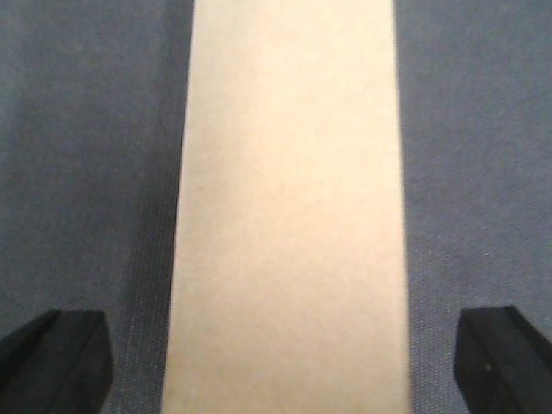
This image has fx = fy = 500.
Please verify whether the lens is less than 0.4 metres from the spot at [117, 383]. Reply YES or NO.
YES.
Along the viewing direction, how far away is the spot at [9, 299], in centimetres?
That's 26 centimetres.
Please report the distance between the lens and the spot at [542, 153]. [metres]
Estimated at 0.30 metres.
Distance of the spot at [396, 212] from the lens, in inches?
Roughly 5 inches from the viewpoint.
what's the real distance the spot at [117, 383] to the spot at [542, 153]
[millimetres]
It's about 261 millimetres.
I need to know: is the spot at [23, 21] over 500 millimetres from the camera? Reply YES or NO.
NO.
